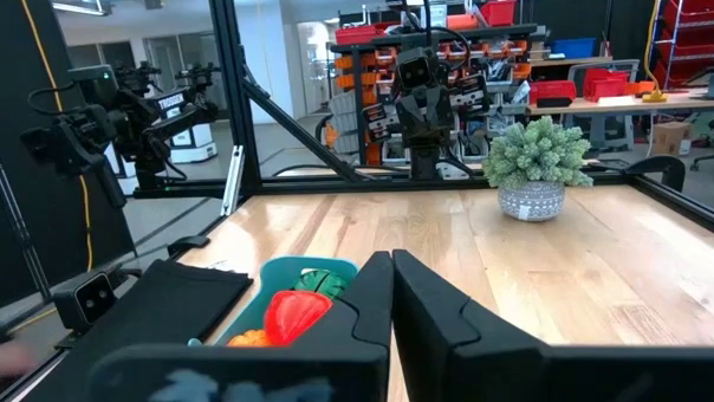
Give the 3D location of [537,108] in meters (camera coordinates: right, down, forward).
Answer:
(0.972, -0.502, 2.065)

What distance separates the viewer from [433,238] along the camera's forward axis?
0.540 metres

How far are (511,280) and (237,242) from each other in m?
0.386

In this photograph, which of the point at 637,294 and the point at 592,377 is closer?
the point at 592,377

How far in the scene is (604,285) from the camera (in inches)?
15.93

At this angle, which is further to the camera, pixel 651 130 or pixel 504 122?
pixel 651 130

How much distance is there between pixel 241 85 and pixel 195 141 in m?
3.468

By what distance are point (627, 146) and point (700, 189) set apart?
1.828 feet

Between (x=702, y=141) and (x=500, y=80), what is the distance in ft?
8.450

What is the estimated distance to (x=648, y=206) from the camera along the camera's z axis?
584 mm

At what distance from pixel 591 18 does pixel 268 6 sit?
11.352 feet

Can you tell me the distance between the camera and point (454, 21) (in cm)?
200.9

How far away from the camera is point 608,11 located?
335.2 centimetres

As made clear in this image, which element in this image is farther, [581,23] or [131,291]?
[581,23]

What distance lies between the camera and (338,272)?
0.377m

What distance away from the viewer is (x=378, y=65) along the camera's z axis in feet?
7.624

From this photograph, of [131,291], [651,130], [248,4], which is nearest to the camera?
[131,291]

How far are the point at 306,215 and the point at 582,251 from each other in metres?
0.414

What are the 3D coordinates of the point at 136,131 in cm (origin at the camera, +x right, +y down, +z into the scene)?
(-43.8, -13.7, 74.5)

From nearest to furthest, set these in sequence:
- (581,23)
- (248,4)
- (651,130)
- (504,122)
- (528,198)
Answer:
(528,198), (504,122), (651,130), (581,23), (248,4)

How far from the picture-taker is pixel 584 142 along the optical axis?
53.5 centimetres

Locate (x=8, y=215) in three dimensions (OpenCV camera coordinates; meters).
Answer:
(-1.891, 0.080, 2.019)

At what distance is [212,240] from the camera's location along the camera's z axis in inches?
23.20
